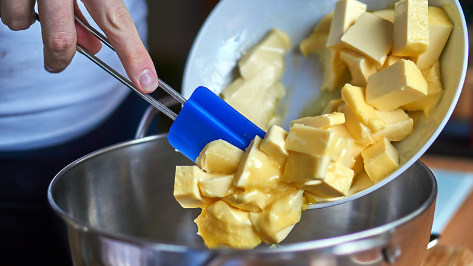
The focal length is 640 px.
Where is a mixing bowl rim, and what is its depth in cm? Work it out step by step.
Location: (193, 248)
Edges: (50, 203), (423, 212)
Size in the image = sqrt((423 - 50)**2 + (212 - 203)**2) = 373 px
Real size ~ 22.1 cm
Distance = focal length * real size / size in the image = 640 * 22.1 / 373 = 37.9 cm
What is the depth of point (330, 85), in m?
0.564
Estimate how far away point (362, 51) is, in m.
0.503
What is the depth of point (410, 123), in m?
0.494
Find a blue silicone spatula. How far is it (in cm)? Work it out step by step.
Location: (193, 112)
Edges: (36, 17), (247, 145)
Size in the image = sqrt((247 - 36)**2 + (145 - 17)**2) = 247 px
Real size ~ 18.4 cm
Distance = focal length * real size / size in the image = 640 * 18.4 / 247 = 47.7 cm
